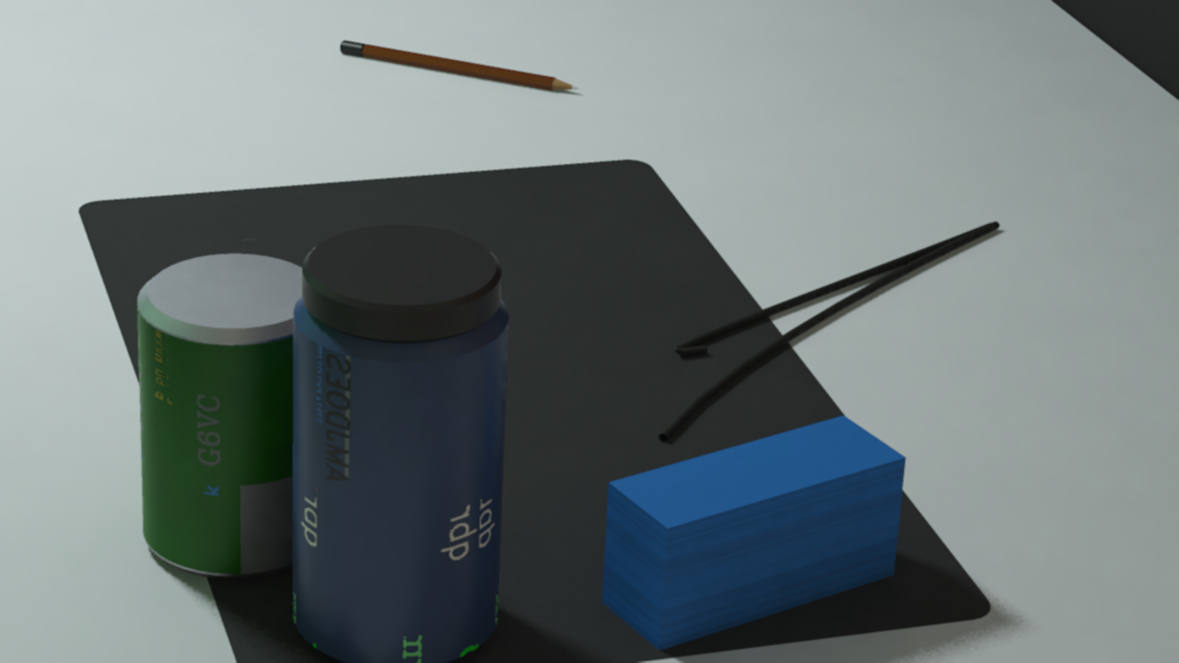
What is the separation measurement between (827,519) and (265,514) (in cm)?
21.8

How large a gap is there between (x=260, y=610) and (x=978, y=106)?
0.65 m

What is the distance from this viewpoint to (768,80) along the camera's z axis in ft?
5.50

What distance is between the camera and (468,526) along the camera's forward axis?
3.606 ft

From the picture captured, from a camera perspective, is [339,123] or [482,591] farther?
[339,123]

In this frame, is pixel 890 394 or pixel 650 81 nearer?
pixel 890 394

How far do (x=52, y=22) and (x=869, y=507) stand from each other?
0.71 metres

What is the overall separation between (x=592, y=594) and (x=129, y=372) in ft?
0.88

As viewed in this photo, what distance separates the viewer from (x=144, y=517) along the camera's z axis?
1188 mm

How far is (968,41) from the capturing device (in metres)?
1.75

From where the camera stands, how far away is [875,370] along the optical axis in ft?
4.47

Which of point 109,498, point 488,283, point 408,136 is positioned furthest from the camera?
point 408,136

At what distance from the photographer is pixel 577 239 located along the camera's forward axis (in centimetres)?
147.4

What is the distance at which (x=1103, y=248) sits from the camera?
1.49 m

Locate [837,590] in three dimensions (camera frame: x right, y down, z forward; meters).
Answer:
(0.098, 0.102, 1.187)

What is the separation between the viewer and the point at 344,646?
111.4cm

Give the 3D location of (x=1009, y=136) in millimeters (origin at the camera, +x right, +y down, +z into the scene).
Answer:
(226, -105, 1618)
